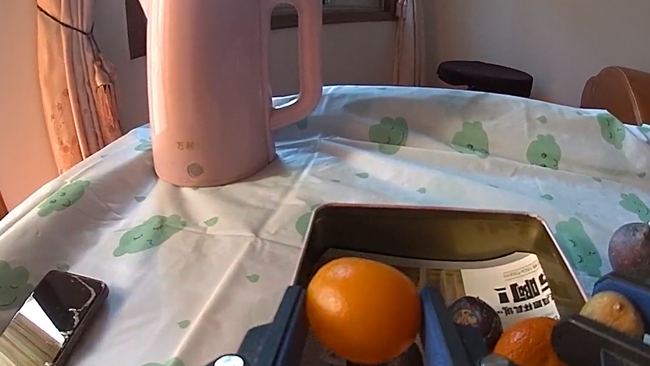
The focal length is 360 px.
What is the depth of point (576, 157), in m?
0.383
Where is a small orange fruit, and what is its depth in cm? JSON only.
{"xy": [364, 308], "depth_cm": 10.2}
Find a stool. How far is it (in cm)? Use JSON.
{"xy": [482, 77], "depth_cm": 190.0}
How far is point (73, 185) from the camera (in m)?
0.277
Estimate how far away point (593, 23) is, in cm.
182.8
